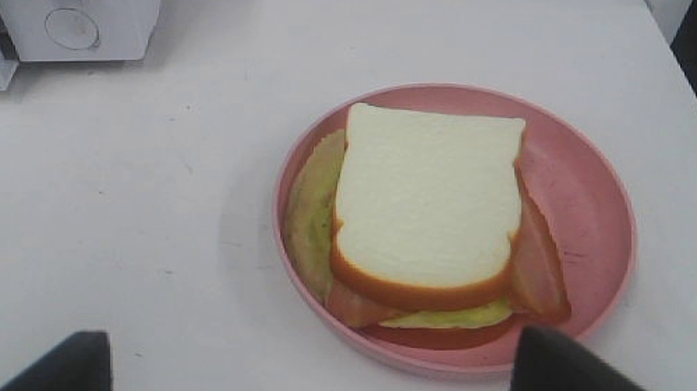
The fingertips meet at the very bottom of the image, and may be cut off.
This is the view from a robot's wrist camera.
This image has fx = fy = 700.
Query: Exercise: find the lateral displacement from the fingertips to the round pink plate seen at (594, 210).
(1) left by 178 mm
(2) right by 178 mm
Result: (2)
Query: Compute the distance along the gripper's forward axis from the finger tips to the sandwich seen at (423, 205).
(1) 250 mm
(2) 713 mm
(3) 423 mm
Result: (1)
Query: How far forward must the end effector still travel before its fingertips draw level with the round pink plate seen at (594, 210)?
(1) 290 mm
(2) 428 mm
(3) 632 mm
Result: (1)
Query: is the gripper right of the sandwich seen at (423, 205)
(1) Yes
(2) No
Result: (2)
